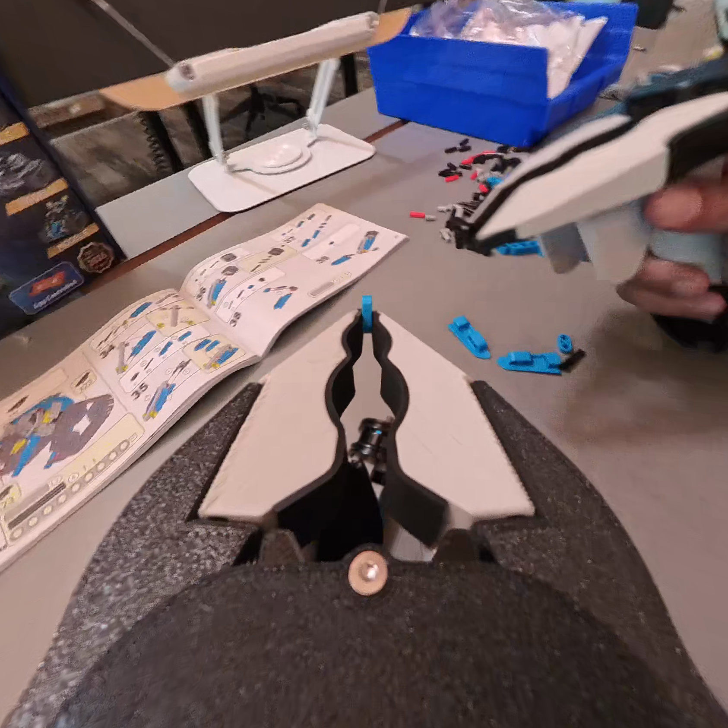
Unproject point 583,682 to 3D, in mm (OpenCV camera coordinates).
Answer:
(26, 38, 43)

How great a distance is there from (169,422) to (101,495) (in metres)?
0.055

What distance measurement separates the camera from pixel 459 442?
0.255 feet

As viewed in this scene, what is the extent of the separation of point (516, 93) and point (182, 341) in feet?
1.450

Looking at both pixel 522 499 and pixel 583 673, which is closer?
pixel 583 673

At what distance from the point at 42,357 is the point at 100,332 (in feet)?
0.178

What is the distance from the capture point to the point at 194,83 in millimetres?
290

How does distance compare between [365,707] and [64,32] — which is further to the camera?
[64,32]

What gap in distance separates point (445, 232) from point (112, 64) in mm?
308

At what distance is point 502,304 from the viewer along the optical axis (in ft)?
0.890

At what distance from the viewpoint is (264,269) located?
313 millimetres

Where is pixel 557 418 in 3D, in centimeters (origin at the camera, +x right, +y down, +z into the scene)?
(11.8, 3.2, 21.1)

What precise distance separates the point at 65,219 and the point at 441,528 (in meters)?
0.402

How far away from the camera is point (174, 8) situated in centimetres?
27.5

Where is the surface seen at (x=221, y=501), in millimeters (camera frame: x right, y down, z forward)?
(-27, 25, 68)

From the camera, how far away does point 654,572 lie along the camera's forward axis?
0.162 meters

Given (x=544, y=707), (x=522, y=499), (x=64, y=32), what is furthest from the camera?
(x=64, y=32)

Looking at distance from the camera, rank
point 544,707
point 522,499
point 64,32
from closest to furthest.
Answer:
point 544,707 → point 522,499 → point 64,32

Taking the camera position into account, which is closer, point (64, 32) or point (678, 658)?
point (678, 658)

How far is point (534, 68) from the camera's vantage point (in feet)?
1.139

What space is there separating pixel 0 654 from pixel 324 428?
0.226 meters

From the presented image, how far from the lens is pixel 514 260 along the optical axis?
29.9 centimetres

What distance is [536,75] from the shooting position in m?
0.351
